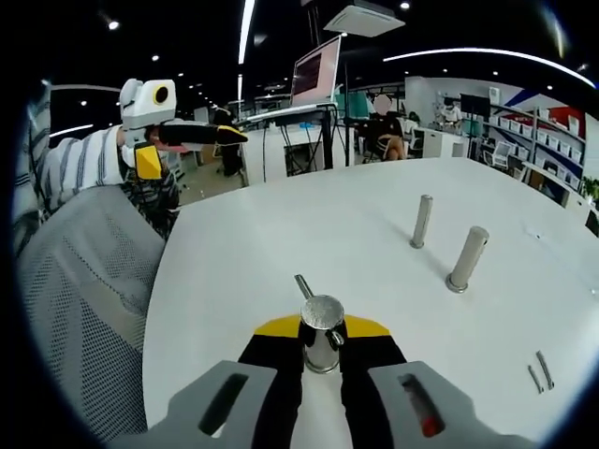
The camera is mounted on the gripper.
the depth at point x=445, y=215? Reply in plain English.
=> The camera is 273 millimeters from point x=445, y=215.
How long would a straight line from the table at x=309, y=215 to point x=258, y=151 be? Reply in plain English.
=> 1731 millimeters
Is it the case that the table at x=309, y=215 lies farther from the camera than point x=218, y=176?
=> no
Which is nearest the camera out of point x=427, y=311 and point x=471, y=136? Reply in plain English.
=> Point x=427, y=311 is closer to the camera.
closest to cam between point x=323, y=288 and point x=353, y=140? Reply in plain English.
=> The closer one is point x=323, y=288.
